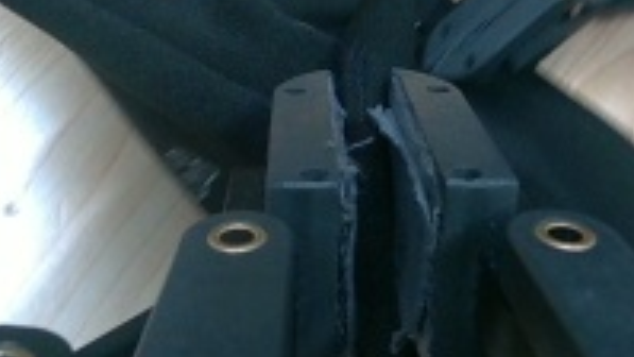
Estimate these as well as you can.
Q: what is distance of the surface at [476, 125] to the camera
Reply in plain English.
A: The surface at [476, 125] lies at roughly 3.8 in from the camera.
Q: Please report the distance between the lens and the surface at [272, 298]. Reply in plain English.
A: The camera's distance to the surface at [272, 298] comes out to 2.7 in.
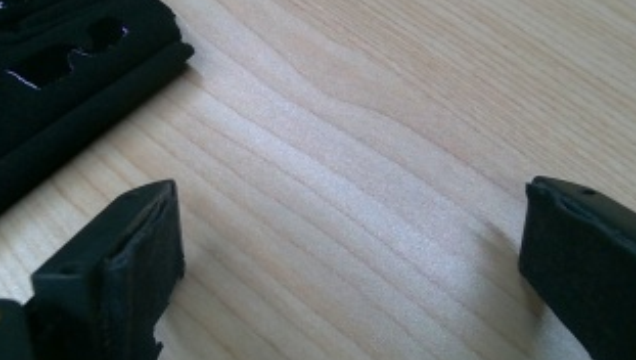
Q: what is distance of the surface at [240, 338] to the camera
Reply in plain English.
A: The surface at [240, 338] lies at roughly 3.9 in from the camera.
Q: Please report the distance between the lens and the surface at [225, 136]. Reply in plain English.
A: The camera's distance to the surface at [225, 136] comes out to 4.7 in.
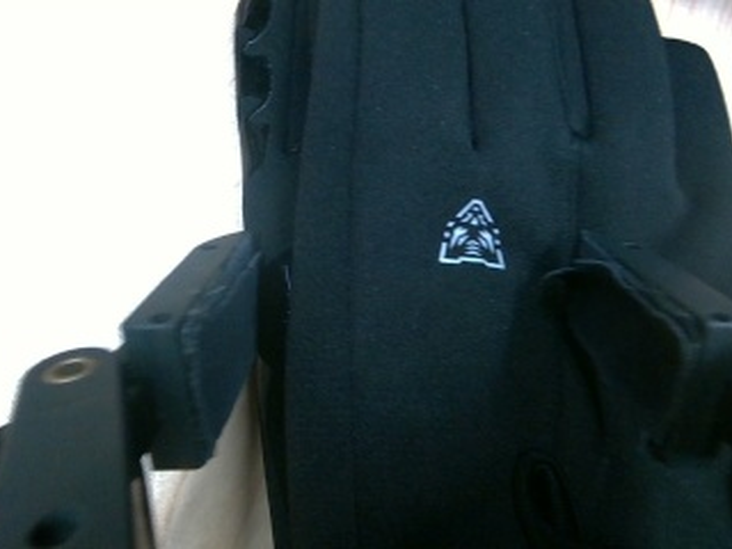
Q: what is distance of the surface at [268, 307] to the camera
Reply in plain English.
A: The surface at [268, 307] lies at roughly 3.7 in from the camera.
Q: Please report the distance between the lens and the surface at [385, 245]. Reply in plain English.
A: The camera's distance to the surface at [385, 245] comes out to 3.6 in.
